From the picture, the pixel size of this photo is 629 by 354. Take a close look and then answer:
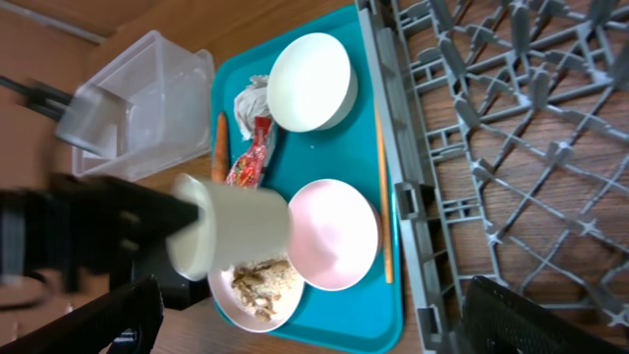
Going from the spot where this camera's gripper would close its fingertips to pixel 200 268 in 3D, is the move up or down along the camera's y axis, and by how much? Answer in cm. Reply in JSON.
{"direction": "down", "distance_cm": 3.7}

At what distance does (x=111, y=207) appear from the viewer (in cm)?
21.8

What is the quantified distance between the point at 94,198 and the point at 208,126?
1.147 feet

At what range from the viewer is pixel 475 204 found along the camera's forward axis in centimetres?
29.5

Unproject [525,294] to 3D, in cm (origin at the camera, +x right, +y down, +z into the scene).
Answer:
(18.4, 10.3, 27.3)

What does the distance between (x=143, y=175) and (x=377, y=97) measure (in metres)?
0.56

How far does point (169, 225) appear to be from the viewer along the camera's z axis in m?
0.25

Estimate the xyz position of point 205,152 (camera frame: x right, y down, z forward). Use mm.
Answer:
(-183, -39, 552)

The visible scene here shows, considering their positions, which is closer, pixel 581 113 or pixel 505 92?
pixel 581 113

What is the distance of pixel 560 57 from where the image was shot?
0.850 ft

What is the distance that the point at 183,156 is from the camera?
22.78 inches

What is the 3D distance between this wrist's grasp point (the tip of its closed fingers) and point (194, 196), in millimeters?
188

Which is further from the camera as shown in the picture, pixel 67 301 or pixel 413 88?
pixel 67 301

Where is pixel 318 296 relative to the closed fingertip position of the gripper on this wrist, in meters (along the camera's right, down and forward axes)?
(0.009, 0.117, 0.304)

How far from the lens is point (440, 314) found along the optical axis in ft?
0.80

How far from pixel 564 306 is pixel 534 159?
0.12 metres

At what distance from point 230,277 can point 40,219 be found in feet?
1.04

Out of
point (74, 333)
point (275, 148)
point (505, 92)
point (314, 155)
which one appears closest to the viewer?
point (74, 333)

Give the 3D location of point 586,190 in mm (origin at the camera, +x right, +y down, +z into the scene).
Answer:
(220, 12, 253)

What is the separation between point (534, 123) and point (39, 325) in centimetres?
108.3

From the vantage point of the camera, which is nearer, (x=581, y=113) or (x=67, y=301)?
(x=581, y=113)

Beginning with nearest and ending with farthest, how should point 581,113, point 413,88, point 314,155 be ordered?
point 581,113 → point 413,88 → point 314,155

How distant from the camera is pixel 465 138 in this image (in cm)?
30.1

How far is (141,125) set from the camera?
0.68 meters

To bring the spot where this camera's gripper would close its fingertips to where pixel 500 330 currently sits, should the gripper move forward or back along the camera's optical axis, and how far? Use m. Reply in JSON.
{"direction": "back", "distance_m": 0.017}

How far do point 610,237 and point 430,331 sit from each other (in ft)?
0.52

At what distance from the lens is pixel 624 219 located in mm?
239
